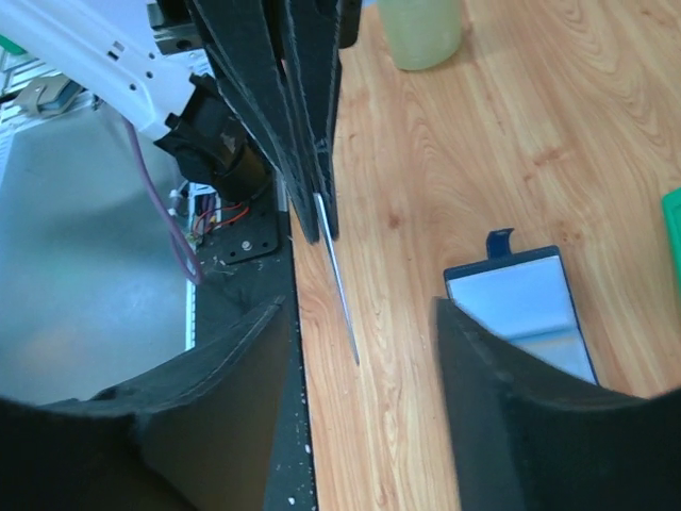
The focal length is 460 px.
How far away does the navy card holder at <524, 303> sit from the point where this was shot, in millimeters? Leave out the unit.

383

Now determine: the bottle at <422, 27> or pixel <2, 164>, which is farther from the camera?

pixel <2, 164>

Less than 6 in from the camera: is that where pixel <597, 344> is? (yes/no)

no

